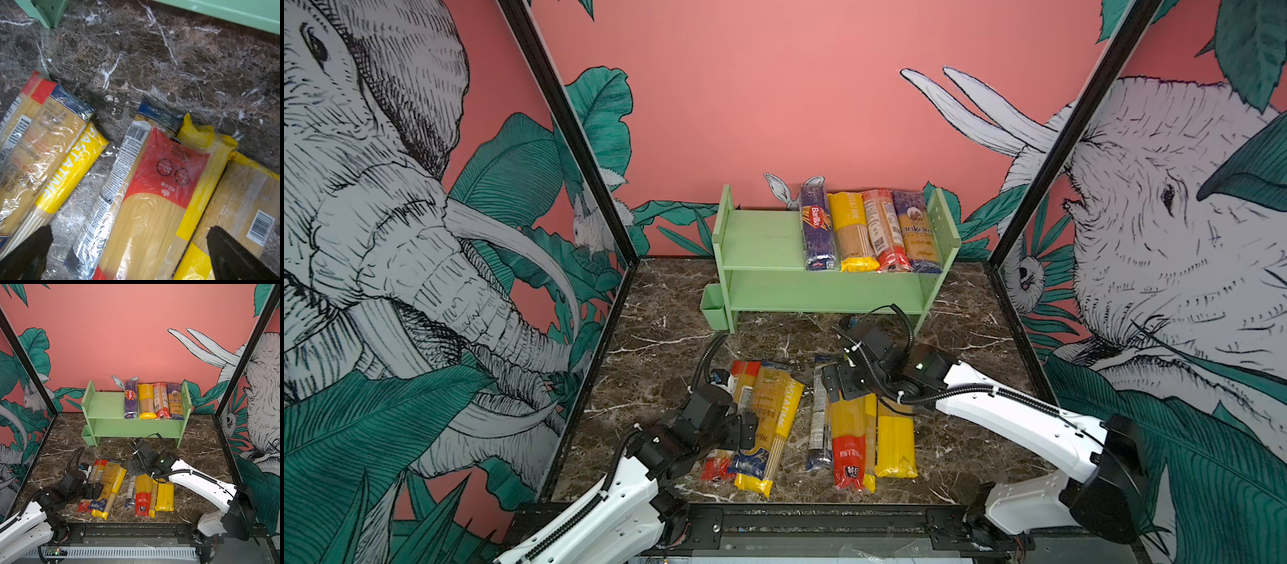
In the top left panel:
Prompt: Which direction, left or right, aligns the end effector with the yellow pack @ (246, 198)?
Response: Right, I think.

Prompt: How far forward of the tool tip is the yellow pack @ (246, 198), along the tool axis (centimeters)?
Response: The yellow pack @ (246, 198) is 9.8 cm ahead.

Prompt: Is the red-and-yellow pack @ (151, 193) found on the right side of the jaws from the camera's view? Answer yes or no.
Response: yes

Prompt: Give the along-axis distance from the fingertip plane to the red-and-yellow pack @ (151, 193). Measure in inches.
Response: Still 3.4 in.

